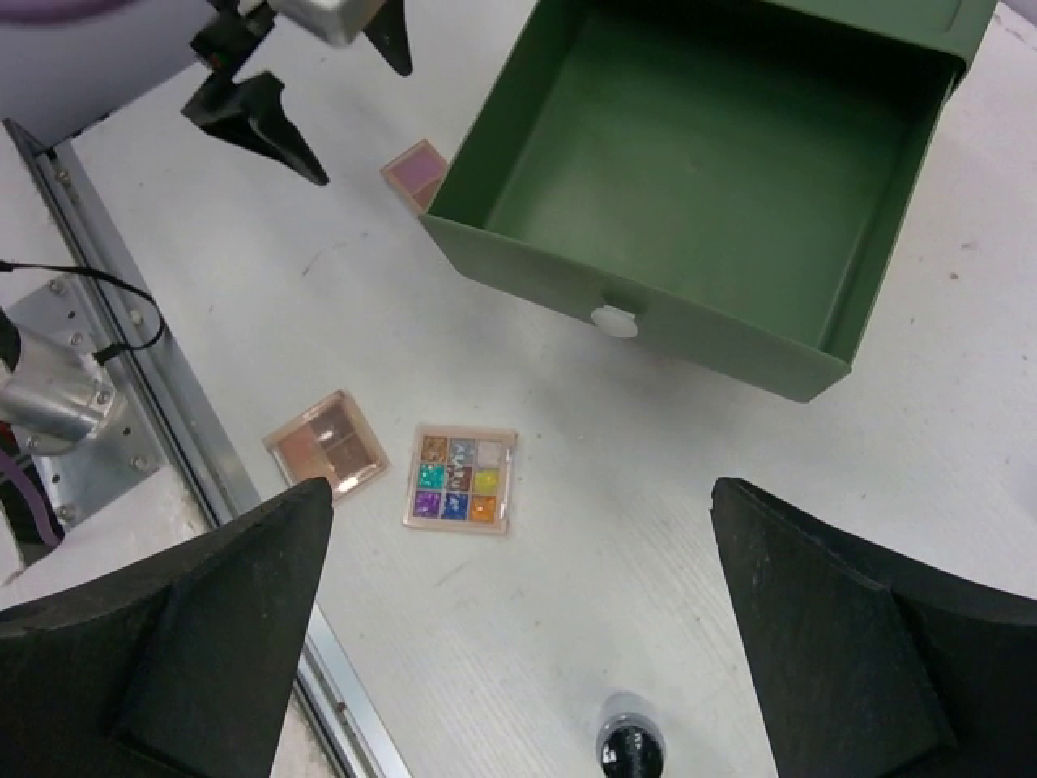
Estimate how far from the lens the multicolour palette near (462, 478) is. 0.433 m
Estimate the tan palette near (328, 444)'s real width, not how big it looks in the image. 0.070 m
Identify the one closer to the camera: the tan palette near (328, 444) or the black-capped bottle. the black-capped bottle
